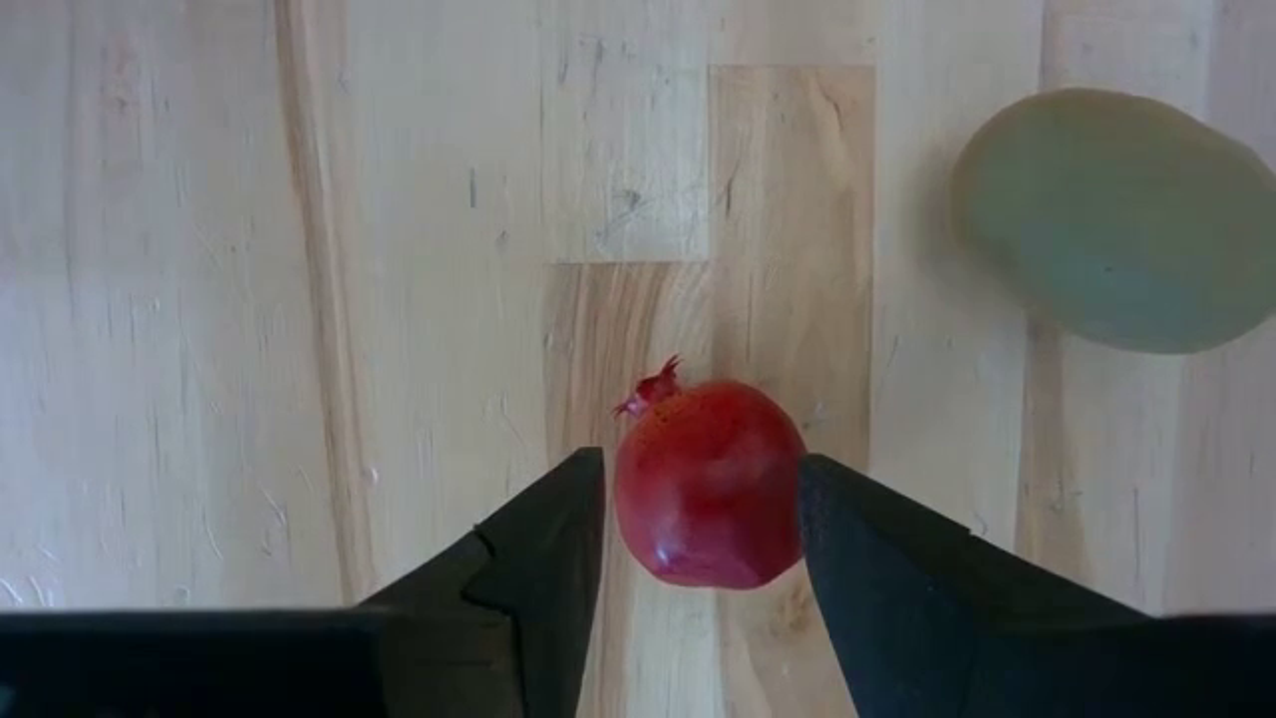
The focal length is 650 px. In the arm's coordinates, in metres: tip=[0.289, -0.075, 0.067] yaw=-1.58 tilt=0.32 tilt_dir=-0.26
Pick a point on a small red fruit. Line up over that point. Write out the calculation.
Small red fruit: pixel (706, 483)
Going straight down, the gripper lands at: (684, 454)
Gap right in the picture ~ 0.004 m
Gap up in the picture ~ -0.006 m
Picture right, in the arm's axes = (cos(yaw), sin(yaw)) = (cos(-1.58), sin(-1.58)) = (-0.009, -1.000)
Picture up, in the arm's axes = (-sin(yaw), cos(yaw)) = (1.000, -0.009)
Move = gap right * picture right + gap up * picture up = 0.004 * (-0.009, -1.000) + (-0.006) * (1.000, -0.009) = (-0.006, -0.004) m
Goal = tip + move = (0.289, -0.075) + (-0.006, -0.004) = (0.283, -0.079) m
Distance to move = sqrt((-0.006)**2 + (-0.004)**2) = 0.007 m
Lined up already (within 0.02 m)? 0.007 < 0.02, so yes
